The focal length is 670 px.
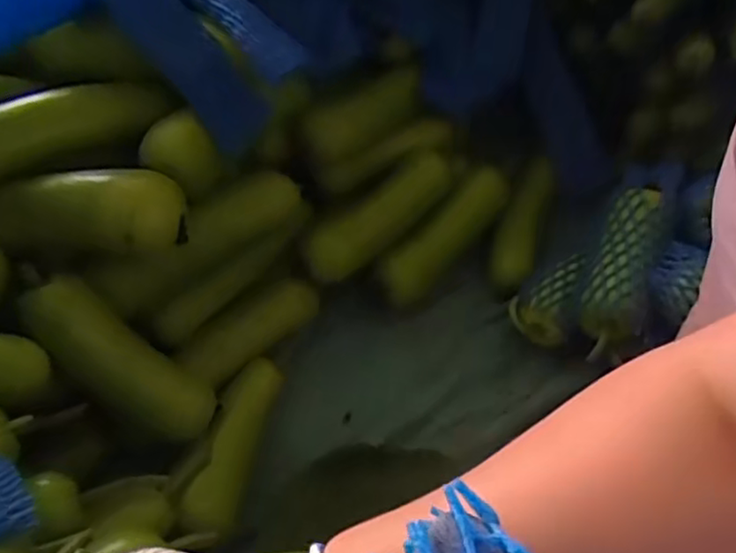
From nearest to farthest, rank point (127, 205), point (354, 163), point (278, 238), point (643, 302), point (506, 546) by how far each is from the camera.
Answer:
point (506, 546), point (127, 205), point (643, 302), point (278, 238), point (354, 163)

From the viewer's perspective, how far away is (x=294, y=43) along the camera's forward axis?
579mm

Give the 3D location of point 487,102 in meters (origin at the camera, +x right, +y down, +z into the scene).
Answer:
(0.141, -0.203, 0.786)

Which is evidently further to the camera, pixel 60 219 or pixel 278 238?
pixel 278 238

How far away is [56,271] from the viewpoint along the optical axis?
0.556 meters

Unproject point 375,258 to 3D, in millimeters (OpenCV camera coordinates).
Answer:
(9, -18, 720)

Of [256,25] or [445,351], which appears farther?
[445,351]

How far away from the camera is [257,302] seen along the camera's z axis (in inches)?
26.78

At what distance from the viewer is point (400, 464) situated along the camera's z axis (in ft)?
2.039

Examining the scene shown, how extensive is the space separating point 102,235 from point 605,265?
1.454 feet

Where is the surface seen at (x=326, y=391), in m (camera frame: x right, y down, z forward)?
(-0.042, 0.117, 0.681)

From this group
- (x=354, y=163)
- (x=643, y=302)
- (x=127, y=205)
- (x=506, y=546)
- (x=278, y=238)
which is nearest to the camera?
(x=506, y=546)

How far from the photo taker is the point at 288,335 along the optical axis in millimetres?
694

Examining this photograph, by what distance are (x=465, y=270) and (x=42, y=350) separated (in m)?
0.432

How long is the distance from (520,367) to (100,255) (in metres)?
0.423

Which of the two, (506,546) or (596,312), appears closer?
(506,546)

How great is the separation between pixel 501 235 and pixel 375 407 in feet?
0.822

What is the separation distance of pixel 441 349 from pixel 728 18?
46.8 centimetres

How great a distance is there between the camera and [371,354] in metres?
0.706

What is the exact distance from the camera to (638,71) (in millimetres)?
740

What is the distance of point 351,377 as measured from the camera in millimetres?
692

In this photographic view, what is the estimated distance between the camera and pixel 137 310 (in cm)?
61.0

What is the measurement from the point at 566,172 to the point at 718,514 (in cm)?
60.9
